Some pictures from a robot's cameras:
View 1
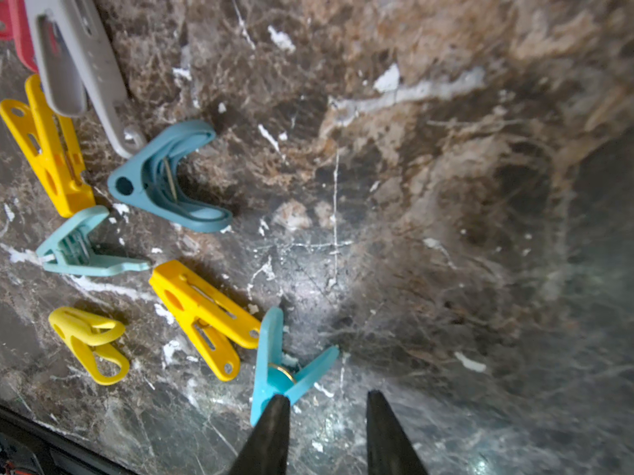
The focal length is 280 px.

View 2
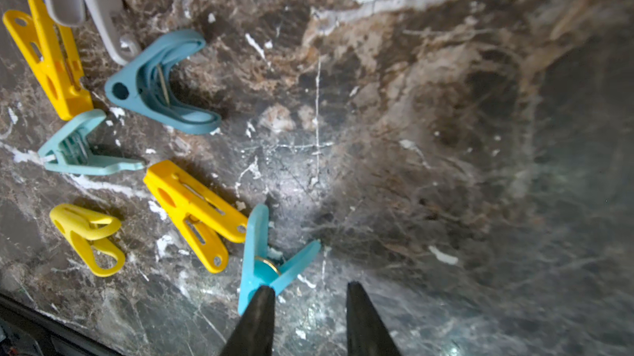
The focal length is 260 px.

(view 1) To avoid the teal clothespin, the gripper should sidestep right.
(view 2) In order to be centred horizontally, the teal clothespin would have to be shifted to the right.
